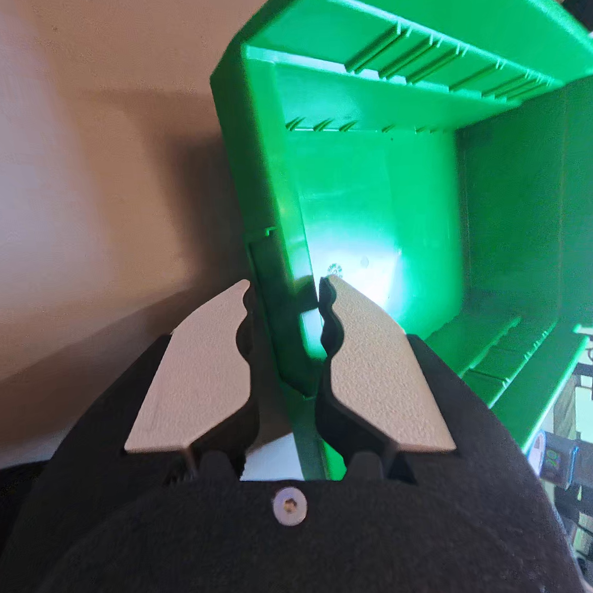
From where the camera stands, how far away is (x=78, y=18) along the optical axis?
0.112 m

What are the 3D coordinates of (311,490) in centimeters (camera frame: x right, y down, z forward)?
(0.3, 3.4, 5.1)

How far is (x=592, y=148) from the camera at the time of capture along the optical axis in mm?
236

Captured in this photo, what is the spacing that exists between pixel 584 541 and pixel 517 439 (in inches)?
162.28

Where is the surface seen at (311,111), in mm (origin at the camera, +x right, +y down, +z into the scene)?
(7, -95, 153)

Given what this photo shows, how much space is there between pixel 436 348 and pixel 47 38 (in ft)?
0.996

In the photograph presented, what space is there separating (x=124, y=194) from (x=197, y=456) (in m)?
0.114

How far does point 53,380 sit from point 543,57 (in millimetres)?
310

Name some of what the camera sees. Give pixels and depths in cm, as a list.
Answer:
- green plastic bin (506,217): 29.0 cm

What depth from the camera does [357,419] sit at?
67 millimetres

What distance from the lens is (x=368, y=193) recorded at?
0.691ft

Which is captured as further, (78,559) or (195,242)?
(195,242)

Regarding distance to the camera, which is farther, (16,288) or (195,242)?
(195,242)

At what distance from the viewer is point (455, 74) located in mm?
170

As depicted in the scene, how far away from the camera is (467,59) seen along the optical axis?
157mm

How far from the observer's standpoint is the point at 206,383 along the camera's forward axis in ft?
0.249

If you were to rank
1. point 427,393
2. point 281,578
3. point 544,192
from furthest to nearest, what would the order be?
point 544,192, point 427,393, point 281,578

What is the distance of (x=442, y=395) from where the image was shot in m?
0.074
